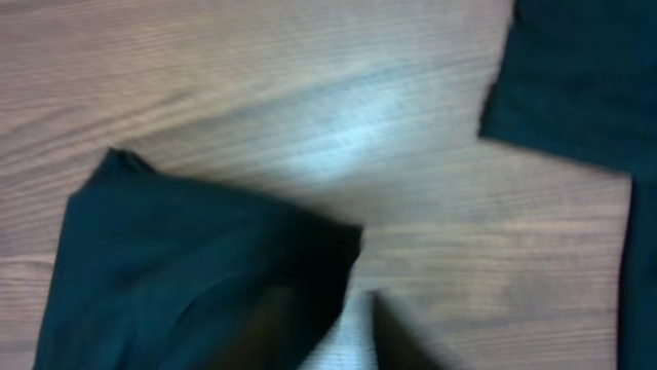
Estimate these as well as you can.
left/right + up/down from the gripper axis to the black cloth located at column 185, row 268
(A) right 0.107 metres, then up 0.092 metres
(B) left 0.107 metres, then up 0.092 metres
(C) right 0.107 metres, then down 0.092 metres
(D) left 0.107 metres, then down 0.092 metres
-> (D)
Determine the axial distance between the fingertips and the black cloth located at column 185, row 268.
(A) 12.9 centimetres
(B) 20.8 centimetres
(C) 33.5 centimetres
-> (A)
